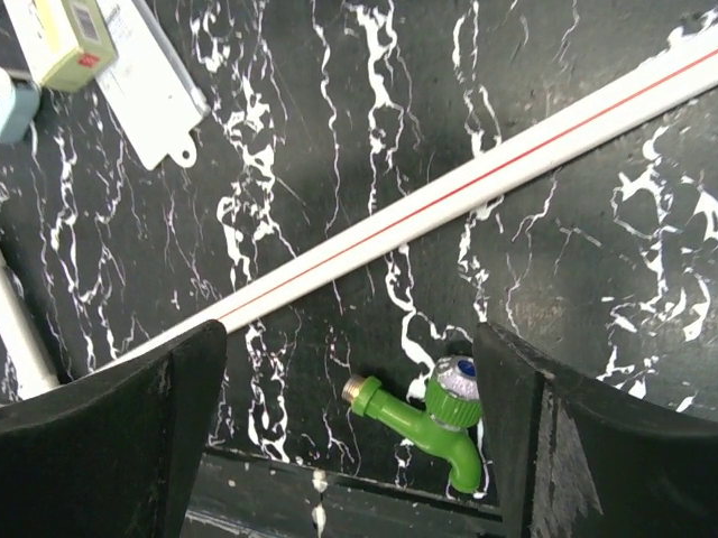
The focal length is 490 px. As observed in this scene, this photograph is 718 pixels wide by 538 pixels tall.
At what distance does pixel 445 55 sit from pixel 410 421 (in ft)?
0.745

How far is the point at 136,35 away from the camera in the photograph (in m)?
0.378

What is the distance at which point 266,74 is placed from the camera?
0.340 meters

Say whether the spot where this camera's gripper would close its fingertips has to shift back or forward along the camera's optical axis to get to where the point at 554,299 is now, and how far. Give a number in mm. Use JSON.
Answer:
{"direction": "forward", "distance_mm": 132}

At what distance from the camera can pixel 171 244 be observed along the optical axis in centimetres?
40.8

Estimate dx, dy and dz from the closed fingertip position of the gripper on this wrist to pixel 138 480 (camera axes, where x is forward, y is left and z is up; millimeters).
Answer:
(-57, 38, -21)

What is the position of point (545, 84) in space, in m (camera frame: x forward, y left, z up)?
(0.264, -0.103, 0.101)

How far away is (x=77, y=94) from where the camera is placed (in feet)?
1.395

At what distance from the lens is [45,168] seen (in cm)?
46.1

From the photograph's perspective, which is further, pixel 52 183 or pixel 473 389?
pixel 52 183

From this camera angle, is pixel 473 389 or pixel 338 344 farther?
pixel 338 344

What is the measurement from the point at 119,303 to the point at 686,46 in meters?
0.456

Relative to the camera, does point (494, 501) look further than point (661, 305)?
Yes

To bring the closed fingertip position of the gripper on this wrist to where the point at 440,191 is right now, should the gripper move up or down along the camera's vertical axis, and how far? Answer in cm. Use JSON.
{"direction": "up", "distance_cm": 6.4}

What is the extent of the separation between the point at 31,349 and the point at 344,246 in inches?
15.08

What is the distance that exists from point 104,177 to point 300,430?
0.275 meters

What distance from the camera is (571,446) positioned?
7.6cm

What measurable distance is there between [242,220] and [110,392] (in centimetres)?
29.1

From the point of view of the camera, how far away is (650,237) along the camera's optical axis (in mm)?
254

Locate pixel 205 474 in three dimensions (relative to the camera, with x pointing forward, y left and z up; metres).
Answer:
(0.444, 0.140, -0.188)

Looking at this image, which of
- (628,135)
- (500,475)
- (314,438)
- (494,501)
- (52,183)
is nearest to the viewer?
(500,475)

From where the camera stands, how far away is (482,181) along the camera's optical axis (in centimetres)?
27.1

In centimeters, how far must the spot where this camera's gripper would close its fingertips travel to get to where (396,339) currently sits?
18.6

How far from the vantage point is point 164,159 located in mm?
394

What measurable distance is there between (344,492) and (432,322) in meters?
0.163

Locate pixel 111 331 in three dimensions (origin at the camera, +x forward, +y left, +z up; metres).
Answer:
(0.461, 0.232, -0.059)

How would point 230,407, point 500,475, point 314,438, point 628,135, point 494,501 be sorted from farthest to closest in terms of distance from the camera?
point 230,407 → point 314,438 → point 494,501 → point 628,135 → point 500,475
